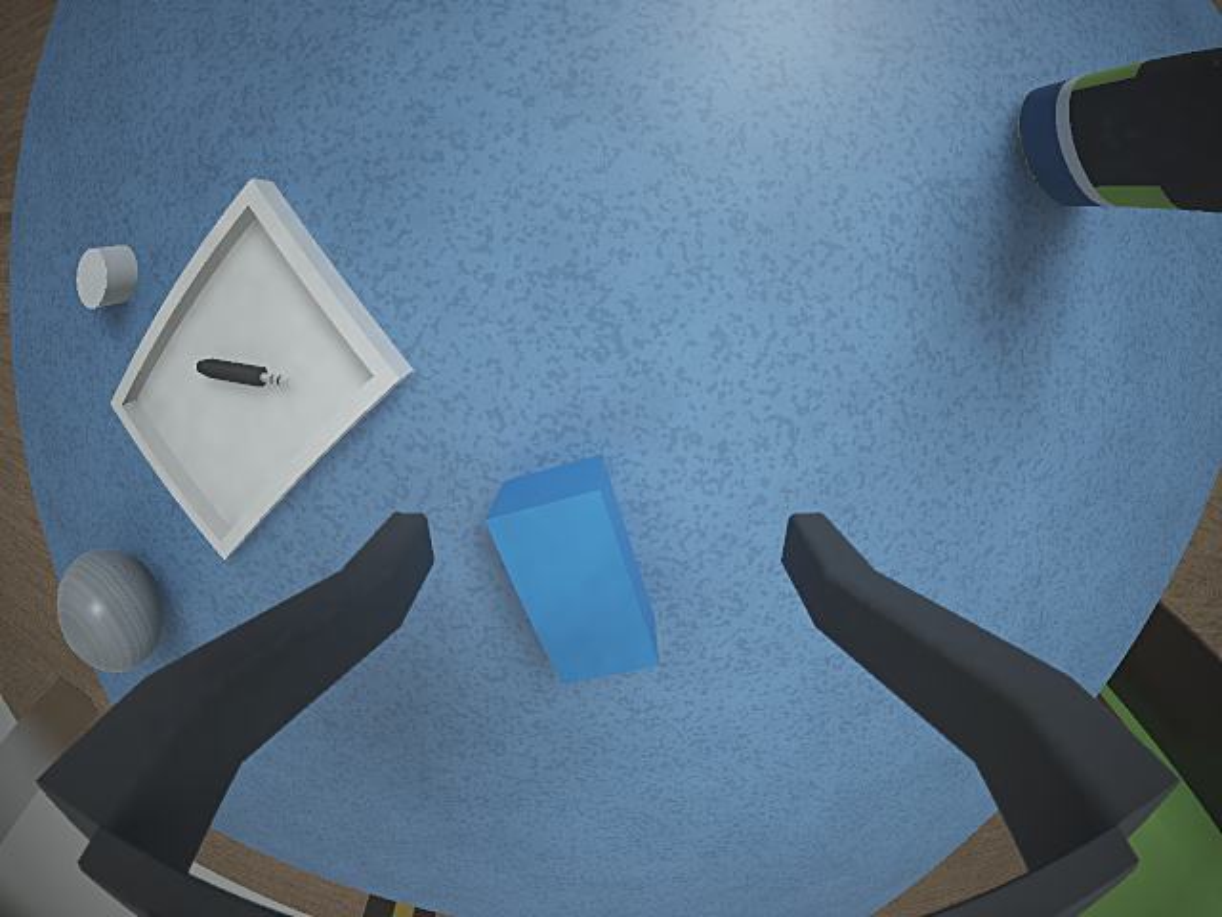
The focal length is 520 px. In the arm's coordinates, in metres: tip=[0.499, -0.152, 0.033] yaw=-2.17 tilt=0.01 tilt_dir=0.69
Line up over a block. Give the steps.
Block: pixel (575, 570)
Where the gripper would land: (611, 413)
Offset right in the picture ≈ -0.011 m
Offset up in the picture ≈ -0.045 m
Picture right, in the arm's axes = (cos(yaw), sin(yaw)) = (cos(-2.17), sin(-2.17)) = (-0.564, -0.826)
Picture up, in the arm's axes = (-sin(yaw), cos(yaw)) = (0.826, -0.564)
Move = offset right × picture right + offset up × picture up = -0.011 × (-0.564, -0.826) + (-0.045) × (0.826, -0.564) = (-0.031, 0.034) m
Goal = tip + move = (0.499, -0.152) + (-0.031, 0.034) = (0.468, -0.118) m
Length of the move = √((-0.031)² + 0.034²) = 0.046 m
Already lined up (within 0.02 m)? 0.046 ≥ 0.02, so no
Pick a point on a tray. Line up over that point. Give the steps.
Tray: pixel (266, 329)
Where the gripper would land: (611, 413)
Offset right in the picture ≈ -0.134 m
Offset up in the picture ≈ 0.037 m
Picture right, in the arm's axes = (cos(yaw), sin(yaw)) = (cos(-2.17), sin(-2.17)) = (-0.564, -0.826)
Picture up, in the arm's axes = (-sin(yaw), cos(yaw)) = (0.826, -0.564)
Move = offset right × picture right + offset up × picture up = -0.134 × (-0.564, -0.826) + 0.037 × (0.826, -0.564) = (0.106, 0.090) m
Goal = tip + move = (0.499, -0.152) + (0.106, 0.090) = (0.605, -0.062) m
Length of the move = √(0.106² + 0.090²) = 0.139 m
Already lined up (within 0.02 m)? 0.139 ≥ 0.02, so no
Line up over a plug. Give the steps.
Plug: pixel (239, 373)
Where the gripper would land: (611, 413)
Offset right in the picture ≈ -0.144 m
Offset up in the picture ≈ 0.021 m
Picture right, in the arm's axes = (cos(yaw), sin(yaw)) = (cos(-2.17), sin(-2.17)) = (-0.564, -0.826)
Picture up, in the arm's axes = (-sin(yaw), cos(yaw)) = (0.826, -0.564)
Move = offset right × picture right + offset up × picture up = -0.144 × (-0.564, -0.826) + 0.021 × (0.826, -0.564) = (0.099, 0.107) m
Goal = tip + move = (0.499, -0.152) + (0.099, 0.107) = (0.598, -0.045) m
Length of the move = √(0.099² + 0.107²) = 0.146 m
Already lined up (within 0.02 m)? 0.146 ≥ 0.02, so no
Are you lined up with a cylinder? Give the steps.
Cylinder: pixel (105, 276)
Where the gripper would land: (611, 413)
Offset right in the picture ≈ -0.216 m
Offset up in the picture ≈ 0.073 m
Picture right, in the arm's axes = (cos(yaw), sin(yaw)) = (cos(-2.17), sin(-2.17)) = (-0.564, -0.826)
Picture up, in the arm's axes = (-sin(yaw), cos(yaw)) = (0.826, -0.564)
Move = offset right × picture right + offset up × picture up = -0.216 × (-0.564, -0.826) + 0.073 × (0.826, -0.564) = (0.182, 0.137) m
Goal = tip + move = (0.499, -0.152) + (0.182, 0.137) = (0.681, -0.015) m
Length of the move = √(0.182² + 0.137²) = 0.228 m
Lined up (within 0.02 m)? 0.228 ≥ 0.02, so no
